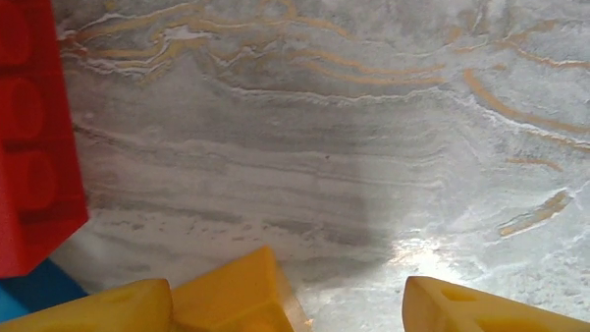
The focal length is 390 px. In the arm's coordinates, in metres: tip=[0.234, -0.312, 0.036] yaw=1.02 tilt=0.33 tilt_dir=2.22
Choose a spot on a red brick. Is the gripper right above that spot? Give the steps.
Red brick: at (11, 115)
Going straight down, the gripper lands at: (286, 299)
Offset right in the picture ≈ -0.056 m
Offset up in the picture ≈ 0.045 m
Picture right, in the arm's axes = (cos(yaw), sin(yaw)) = (cos(1.02), sin(1.02)) = (0.523, 0.852)
Picture up, in the arm's axes = (-sin(yaw), cos(yaw)) = (-0.852, 0.523)
Move = offset right × picture right + offset up × picture up = -0.056 × (0.523, 0.852) + 0.045 × (-0.852, 0.523) = (-0.068, -0.024) m
Target = tip + move = (0.234, -0.312) + (-0.068, -0.024) = (0.166, -0.336) m
Distance to move = √((-0.068)² + (-0.024)²) = 0.072 m
Lined up (within 0.02 m)? 0.072 ≥ 0.02, so no
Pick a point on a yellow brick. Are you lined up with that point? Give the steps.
Yellow brick: at (241, 326)
Going straight down, the gripper lands at: (286, 299)
Offset right in the picture ≈ -0.011 m
Offset up in the picture ≈ -0.002 m
Picture right, in the arm's axes = (cos(yaw), sin(yaw)) = (cos(1.02), sin(1.02)) = (0.523, 0.852)
Picture up, in the arm's axes = (-sin(yaw), cos(yaw)) = (-0.852, 0.523)
Move = offset right × picture right + offset up × picture up = -0.011 × (0.523, 0.852) + (-0.002) × (-0.852, 0.523) = (-0.004, -0.010) m
Target = tip + move = (0.234, -0.312) + (-0.004, -0.010) = (0.230, -0.322) m
Distance to move = √((-0.004)² + (-0.010)²) = 0.011 m
Lined up (within 0.02 m)? 0.011 < 0.02, so yes
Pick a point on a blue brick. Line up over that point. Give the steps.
Blue brick: at (6, 297)
Going straight down, the gripper lands at: (286, 299)
Offset right in the picture ≈ -0.064 m
Offset up in the picture ≈ 0.003 m
Picture right, in the arm's axes = (cos(yaw), sin(yaw)) = (cos(1.02), sin(1.02)) = (0.523, 0.852)
Picture up, in the arm's axes = (-sin(yaw), cos(yaw)) = (-0.852, 0.523)
Move = offset right × picture right + offset up × picture up = -0.064 × (0.523, 0.852) + 0.003 × (-0.852, 0.523) = (-0.036, -0.053) m
Target = tip + move = (0.234, -0.312) + (-0.036, -0.053) = (0.198, -0.365) m
Distance to move = √((-0.036)² + (-0.053)²) = 0.064 m
Lined up to begin with (within 0.02 m)? 0.064 ≥ 0.02, so no
